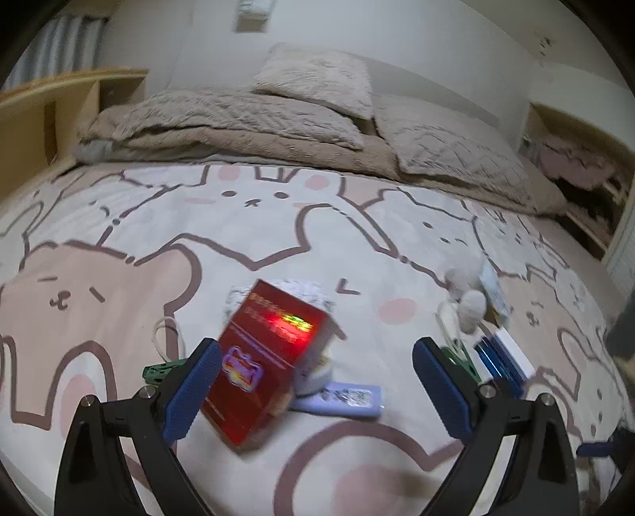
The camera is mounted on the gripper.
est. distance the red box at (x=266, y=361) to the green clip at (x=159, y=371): 8.4 centimeters
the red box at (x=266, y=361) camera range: 12.0 centimeters
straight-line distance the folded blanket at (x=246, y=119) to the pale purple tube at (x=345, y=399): 59.1 centimeters
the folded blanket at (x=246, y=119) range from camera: 48.3 centimeters
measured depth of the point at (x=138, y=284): 19.9 centimeters
